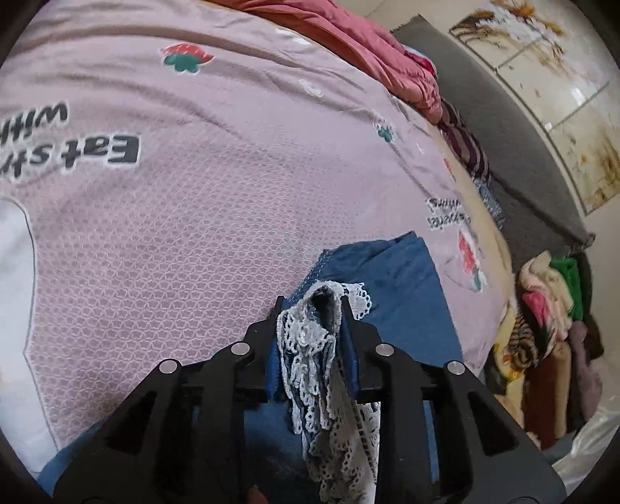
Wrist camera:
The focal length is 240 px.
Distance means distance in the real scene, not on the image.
<question>I want to know how far the spot at (305, 123) is from the spot at (180, 324).</question>
<answer>The distance is about 8.0 inches.</answer>
<question>How much more distant from the viewpoint is the spot at (244, 120) than the spot at (180, 324)?</question>
<answer>2.9 inches, approximately.</answer>
<question>Would you say the spot at (293, 142) is behind the spot at (478, 114), depth-wise, from the camera's view? Yes or no?</question>
<answer>No</answer>
<question>I need to know: is the spot at (305, 123) over 10 inches from the camera? Yes or no?</question>
<answer>No</answer>
<question>Camera distance of the spot at (278, 182)?</question>
<answer>Estimated at 6.3 inches.</answer>
<question>Give me the range from the camera to the spot at (138, 349).</question>
<answer>I'd estimate 2.9 inches.</answer>
